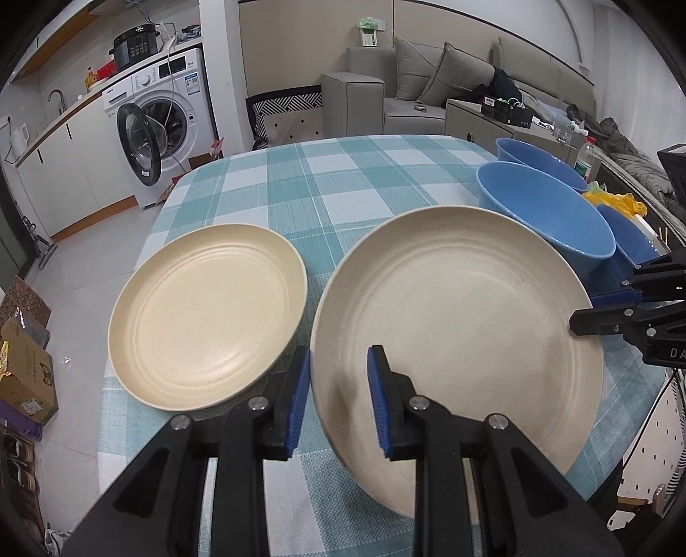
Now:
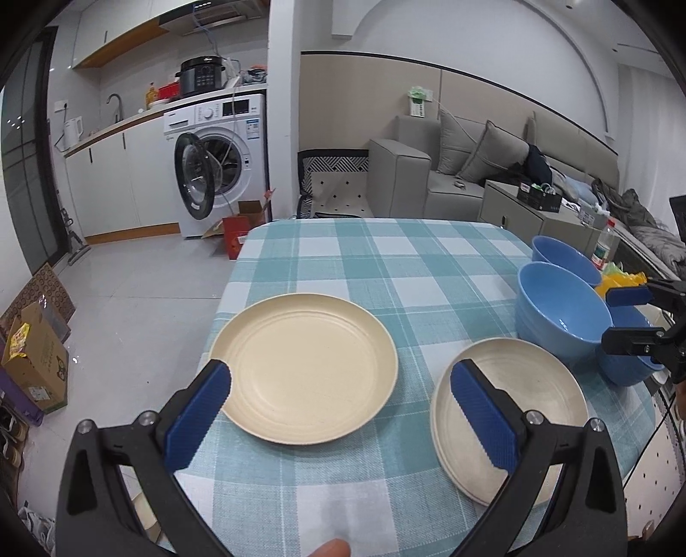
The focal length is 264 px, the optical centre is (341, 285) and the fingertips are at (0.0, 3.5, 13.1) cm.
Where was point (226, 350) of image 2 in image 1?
[130, 310]
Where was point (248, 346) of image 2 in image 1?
[151, 301]
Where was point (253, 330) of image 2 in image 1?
[157, 282]
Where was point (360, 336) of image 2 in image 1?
[269, 263]
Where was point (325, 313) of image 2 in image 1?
[234, 245]
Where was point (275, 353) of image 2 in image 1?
[177, 302]
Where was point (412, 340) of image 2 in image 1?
[340, 259]
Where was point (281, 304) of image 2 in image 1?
[187, 245]
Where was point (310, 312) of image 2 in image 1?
[218, 247]
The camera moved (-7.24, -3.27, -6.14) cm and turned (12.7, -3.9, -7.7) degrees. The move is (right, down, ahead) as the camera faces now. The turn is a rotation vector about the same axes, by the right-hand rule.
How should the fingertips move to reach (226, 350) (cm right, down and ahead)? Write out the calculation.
Match in image 1: (130, 310)
Lens distortion: too large to triangulate
Estimated depth ~ 27.1 cm
Right of the camera ~ -13.0 cm
Down from the camera ~ 7.4 cm
Offset = (right, down, depth) - fingertips = (-13.0, 7.4, 27.1) - (0.0, 3.5, 13.1) = (-13.0, 3.9, 14.0) cm
Would closing now pinch that exact spot? no
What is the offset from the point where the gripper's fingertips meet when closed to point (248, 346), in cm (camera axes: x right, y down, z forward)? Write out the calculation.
Match in image 1: (151, 301)
Lens distortion: too large to triangulate
Estimated depth ~ 28.7 cm
Right of the camera ~ -10.8 cm
Down from the camera ~ 7.2 cm
Offset = (right, down, depth) - fingertips = (-10.8, 7.2, 28.7) - (0.0, 3.5, 13.1) = (-10.8, 3.7, 15.6) cm
Would closing now pinch that exact spot? no
